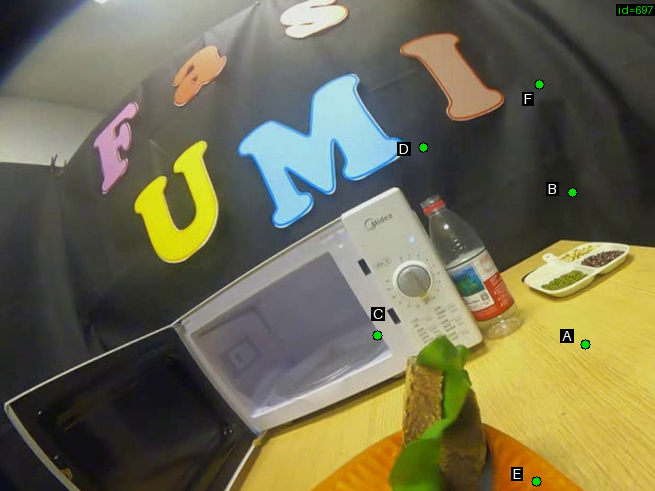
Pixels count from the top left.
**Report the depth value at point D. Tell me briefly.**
I'd say 720 millimetres.

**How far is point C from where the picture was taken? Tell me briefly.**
Close to 449 millimetres.

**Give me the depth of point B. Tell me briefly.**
633 millimetres or so.

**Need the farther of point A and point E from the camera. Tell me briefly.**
Point A is the more distant one.

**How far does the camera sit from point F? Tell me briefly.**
Roughly 633 millimetres from the viewpoint.

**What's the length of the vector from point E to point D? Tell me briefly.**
Looks like 748 millimetres.

